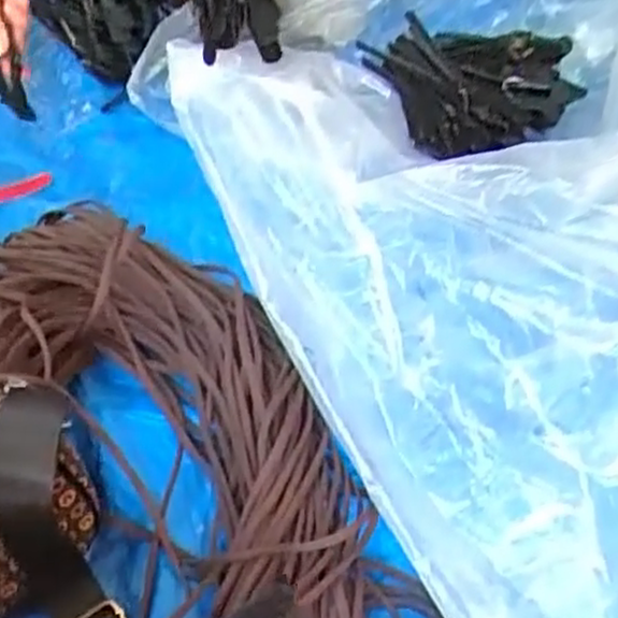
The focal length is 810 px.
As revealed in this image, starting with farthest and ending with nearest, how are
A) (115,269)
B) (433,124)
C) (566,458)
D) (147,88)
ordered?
(147,88)
(433,124)
(115,269)
(566,458)

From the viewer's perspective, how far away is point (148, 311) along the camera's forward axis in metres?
0.560

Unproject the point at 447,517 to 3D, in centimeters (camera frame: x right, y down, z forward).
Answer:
(8.3, 12.5, 47.9)

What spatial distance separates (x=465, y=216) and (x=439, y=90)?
182 mm

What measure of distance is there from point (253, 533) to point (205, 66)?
37.0 cm

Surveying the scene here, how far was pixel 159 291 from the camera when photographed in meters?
0.578

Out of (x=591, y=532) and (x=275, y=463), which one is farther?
(x=275, y=463)

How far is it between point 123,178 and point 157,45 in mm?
129

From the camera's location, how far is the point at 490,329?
1.686ft

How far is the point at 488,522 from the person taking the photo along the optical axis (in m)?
0.469

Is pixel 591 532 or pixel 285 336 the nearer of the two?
pixel 591 532

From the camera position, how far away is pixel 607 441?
18.84 inches

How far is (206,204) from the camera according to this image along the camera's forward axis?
0.637m

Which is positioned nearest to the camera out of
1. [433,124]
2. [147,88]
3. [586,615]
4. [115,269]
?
[586,615]

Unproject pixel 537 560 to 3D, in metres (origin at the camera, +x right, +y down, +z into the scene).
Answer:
(0.129, 0.142, 0.449)

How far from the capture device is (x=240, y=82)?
64.7 centimetres

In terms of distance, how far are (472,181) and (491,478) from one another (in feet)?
0.630

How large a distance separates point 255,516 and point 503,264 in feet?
0.748

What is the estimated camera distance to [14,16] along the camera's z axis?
0.707 meters

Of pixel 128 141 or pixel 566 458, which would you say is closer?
pixel 566 458

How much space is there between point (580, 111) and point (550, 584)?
431mm

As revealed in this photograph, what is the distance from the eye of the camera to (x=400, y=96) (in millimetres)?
720

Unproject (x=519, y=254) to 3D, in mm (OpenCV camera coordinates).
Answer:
(137, -36, 525)
